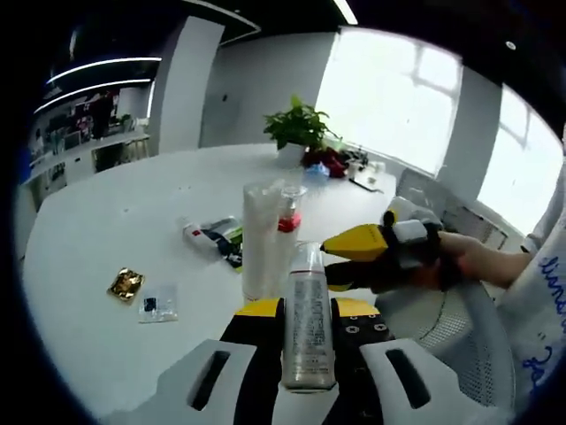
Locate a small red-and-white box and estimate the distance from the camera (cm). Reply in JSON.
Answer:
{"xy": [196, 235], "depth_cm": 30.8}

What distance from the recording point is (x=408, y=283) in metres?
0.17

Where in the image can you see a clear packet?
(156, 303)

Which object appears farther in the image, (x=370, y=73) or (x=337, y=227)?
(x=370, y=73)

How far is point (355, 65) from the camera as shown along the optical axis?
171.5 cm

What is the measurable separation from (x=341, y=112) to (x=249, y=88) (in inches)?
59.27

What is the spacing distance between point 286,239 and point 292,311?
136 millimetres

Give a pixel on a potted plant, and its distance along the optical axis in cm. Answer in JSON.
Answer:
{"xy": [299, 133], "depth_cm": 83.8}

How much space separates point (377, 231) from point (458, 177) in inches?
96.43

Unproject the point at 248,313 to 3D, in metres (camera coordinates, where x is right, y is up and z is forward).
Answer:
(-0.028, -0.049, 0.085)

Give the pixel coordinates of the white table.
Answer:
(106, 212)

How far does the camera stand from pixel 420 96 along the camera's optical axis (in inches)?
61.31

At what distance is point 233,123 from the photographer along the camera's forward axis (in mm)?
2647

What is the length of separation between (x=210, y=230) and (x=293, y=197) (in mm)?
242

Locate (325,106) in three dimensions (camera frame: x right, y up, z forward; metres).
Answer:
(0.297, 1.433, 2.094)

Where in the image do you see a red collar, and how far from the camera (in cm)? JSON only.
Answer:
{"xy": [285, 222], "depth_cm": 22.0}

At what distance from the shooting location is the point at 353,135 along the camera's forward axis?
2099mm

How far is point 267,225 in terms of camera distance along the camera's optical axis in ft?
0.59

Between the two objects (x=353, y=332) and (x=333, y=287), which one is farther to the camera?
(x=333, y=287)

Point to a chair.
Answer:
(460,328)

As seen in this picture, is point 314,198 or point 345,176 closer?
point 314,198

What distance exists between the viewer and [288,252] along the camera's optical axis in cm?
23.2

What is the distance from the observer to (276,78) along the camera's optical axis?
2.14 meters
